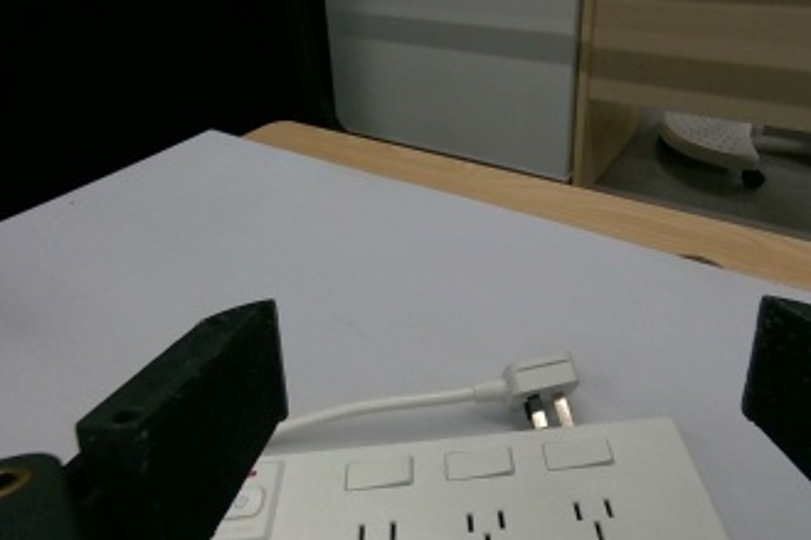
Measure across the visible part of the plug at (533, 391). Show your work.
Real size ≈ 3.6 cm
Edge pixels: (505, 394), (574, 388)
Apparent size = √((574 − 505)² + (394 − 388)²) = 69 px
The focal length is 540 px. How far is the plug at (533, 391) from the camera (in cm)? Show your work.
Depth = focal length × real size / apparent size = 540 × 3.6 / 69 = 28.2 cm
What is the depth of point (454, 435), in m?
0.28
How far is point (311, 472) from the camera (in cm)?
23.6
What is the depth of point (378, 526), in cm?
21.5
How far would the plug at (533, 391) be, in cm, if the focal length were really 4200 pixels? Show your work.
Depth = focal length × real size / apparent size = 4200 × 3.6 / 69 = 219.1 cm
